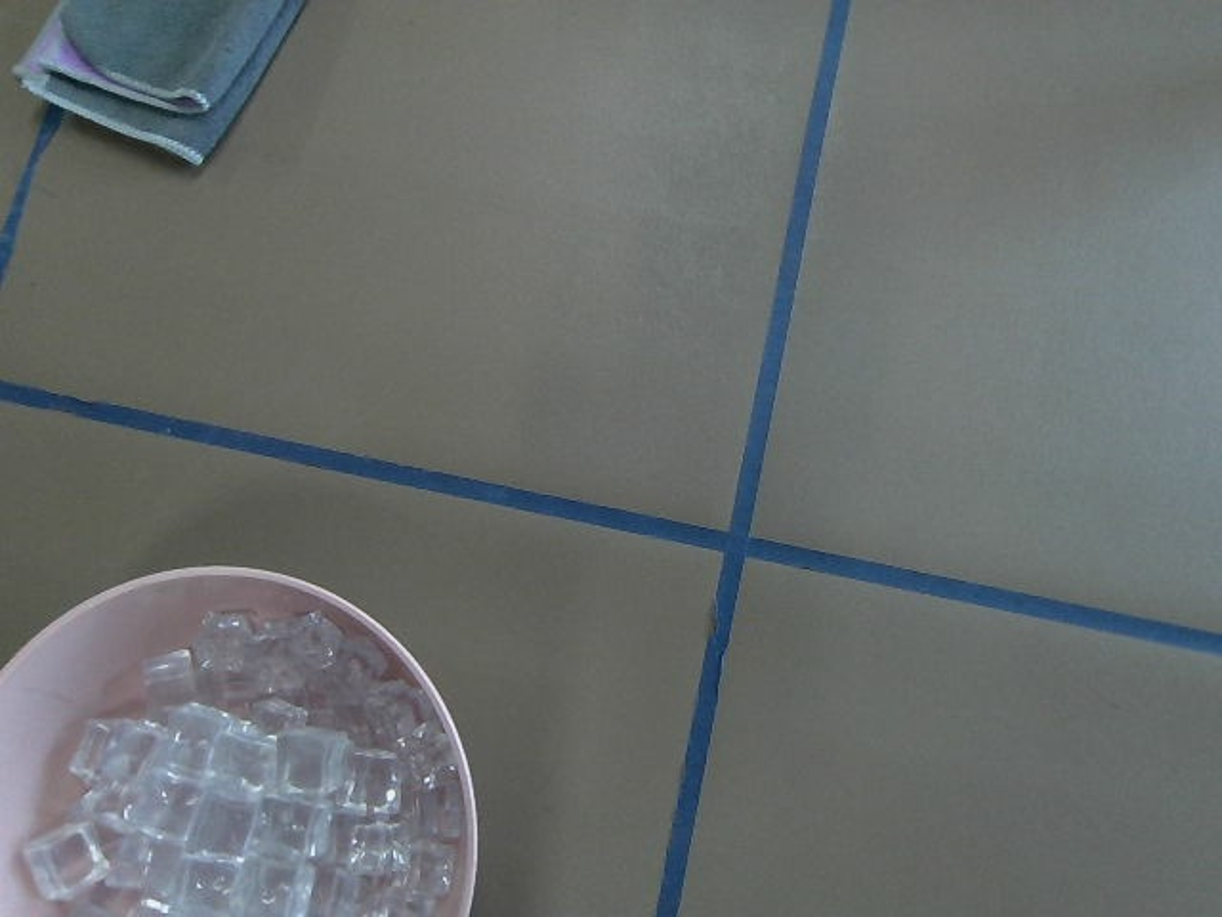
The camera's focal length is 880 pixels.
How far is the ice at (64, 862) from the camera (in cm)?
33.5
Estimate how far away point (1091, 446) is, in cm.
44.3
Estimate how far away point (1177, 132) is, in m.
0.474
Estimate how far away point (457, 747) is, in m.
0.325
